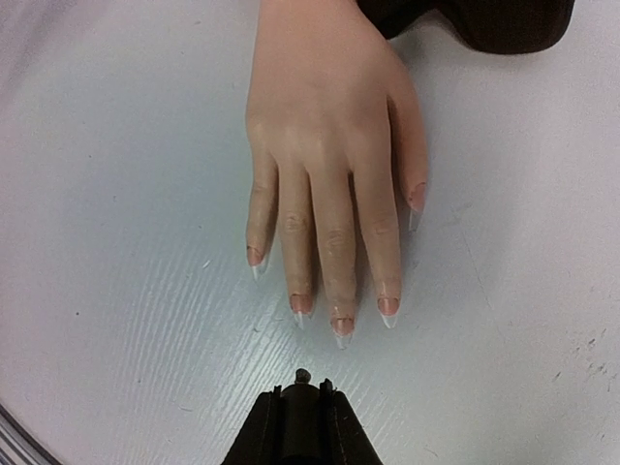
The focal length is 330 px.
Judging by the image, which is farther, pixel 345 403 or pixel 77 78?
pixel 77 78

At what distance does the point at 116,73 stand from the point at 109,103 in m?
0.023

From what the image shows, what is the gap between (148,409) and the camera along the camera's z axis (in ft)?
0.593

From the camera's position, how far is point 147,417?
181 mm

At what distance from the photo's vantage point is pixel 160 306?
180 millimetres

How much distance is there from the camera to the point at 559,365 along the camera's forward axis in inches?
6.15

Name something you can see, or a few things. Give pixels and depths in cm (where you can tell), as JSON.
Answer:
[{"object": "nails", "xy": [341, 328], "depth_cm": 16.0}, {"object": "thin dark stick", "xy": [302, 374]}]

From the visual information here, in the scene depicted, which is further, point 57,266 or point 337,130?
point 57,266

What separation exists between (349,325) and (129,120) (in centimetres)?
18.0

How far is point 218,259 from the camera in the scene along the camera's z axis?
0.177 metres

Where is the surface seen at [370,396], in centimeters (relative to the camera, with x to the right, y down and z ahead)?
(3.7, 9.1, 16.8)

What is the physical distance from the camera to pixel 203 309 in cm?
17.8

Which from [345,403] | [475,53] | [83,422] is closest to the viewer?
[345,403]

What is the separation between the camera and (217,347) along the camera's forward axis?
0.580 feet

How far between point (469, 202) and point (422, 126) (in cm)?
4.9

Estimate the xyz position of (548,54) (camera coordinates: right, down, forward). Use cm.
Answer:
(16.5, -12.0, 16.0)

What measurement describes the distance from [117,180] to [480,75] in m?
0.231

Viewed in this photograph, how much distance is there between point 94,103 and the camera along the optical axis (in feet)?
0.621
